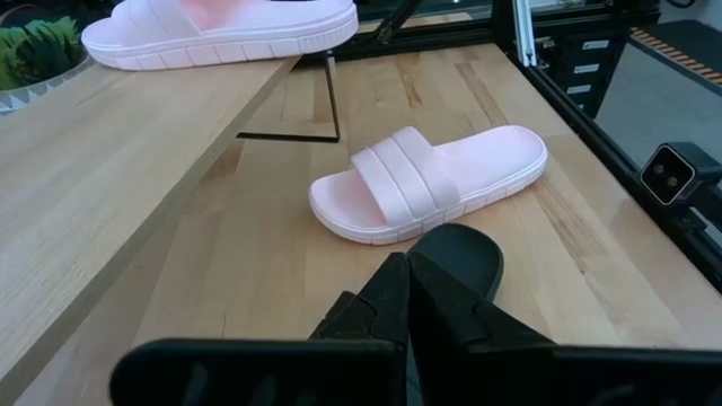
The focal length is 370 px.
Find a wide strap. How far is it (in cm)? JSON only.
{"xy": [412, 187], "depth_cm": 33.0}
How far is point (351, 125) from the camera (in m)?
0.509
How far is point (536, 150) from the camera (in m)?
0.375
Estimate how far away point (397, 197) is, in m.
0.329
